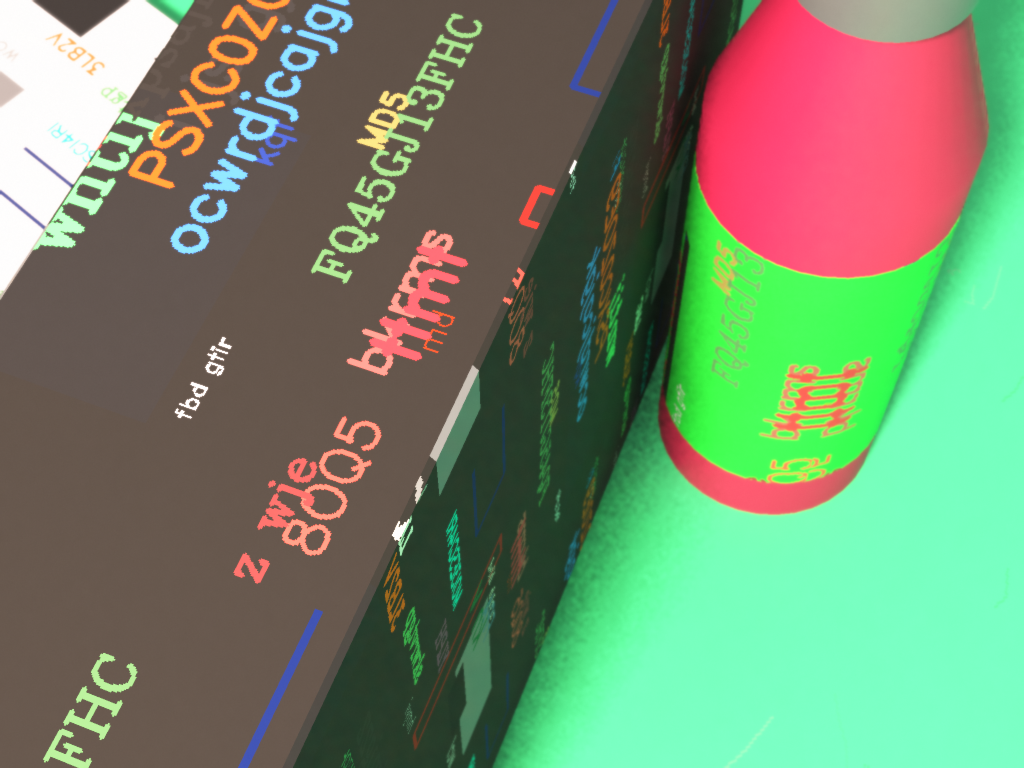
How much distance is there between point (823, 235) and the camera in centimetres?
26.7

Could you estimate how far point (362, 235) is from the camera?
205 mm

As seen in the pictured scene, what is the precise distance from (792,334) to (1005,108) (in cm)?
15.0

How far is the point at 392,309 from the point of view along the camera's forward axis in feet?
0.655

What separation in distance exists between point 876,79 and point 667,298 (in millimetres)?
111

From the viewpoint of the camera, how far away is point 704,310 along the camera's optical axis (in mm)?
305

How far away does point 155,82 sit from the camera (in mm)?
218

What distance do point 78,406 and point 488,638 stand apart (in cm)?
9.6

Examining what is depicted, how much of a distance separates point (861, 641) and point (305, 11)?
0.183 m

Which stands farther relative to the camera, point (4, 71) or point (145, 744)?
point (4, 71)

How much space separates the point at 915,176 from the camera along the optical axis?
259 mm

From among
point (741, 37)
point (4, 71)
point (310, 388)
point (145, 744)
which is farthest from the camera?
point (4, 71)

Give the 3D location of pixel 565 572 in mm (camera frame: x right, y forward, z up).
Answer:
(11, 336, -38)

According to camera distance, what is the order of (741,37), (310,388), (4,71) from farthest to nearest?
(4,71), (741,37), (310,388)

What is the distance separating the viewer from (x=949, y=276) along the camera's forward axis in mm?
384

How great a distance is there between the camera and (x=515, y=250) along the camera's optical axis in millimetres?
204

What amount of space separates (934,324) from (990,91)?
0.072m

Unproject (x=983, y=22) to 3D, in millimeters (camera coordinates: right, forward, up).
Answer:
(121, 424, 93)

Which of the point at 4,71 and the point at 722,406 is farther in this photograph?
the point at 4,71

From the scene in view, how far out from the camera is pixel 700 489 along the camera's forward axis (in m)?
0.355

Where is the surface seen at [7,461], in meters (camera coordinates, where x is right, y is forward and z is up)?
(-0.058, 0.189, -0.009)

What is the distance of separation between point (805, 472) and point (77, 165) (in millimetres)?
183
